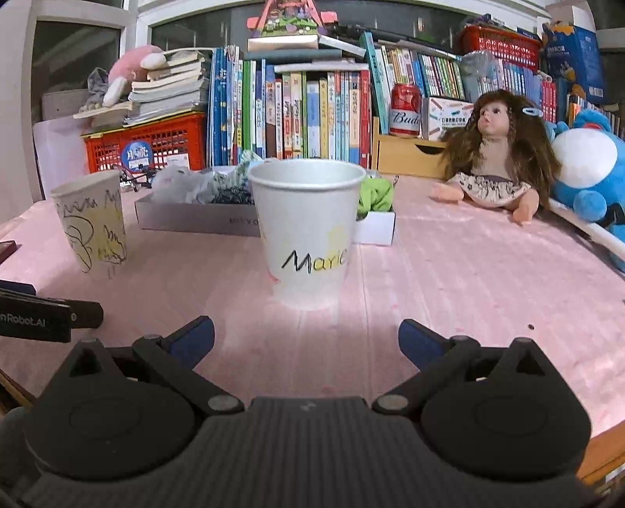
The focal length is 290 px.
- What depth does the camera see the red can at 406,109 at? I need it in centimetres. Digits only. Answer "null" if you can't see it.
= 52.0
